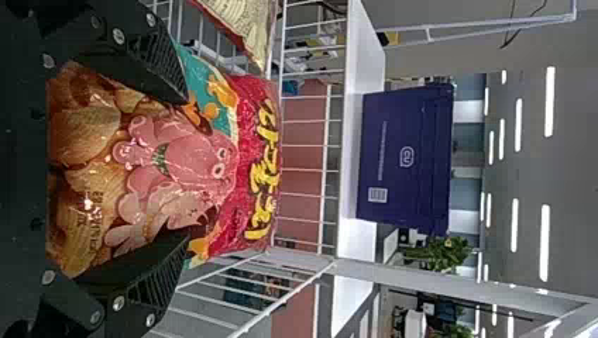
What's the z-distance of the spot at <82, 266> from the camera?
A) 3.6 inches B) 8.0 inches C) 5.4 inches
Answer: C)
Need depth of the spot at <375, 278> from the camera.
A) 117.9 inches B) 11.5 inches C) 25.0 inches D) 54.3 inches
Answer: B)
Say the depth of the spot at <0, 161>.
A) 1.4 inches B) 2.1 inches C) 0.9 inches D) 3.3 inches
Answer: D)
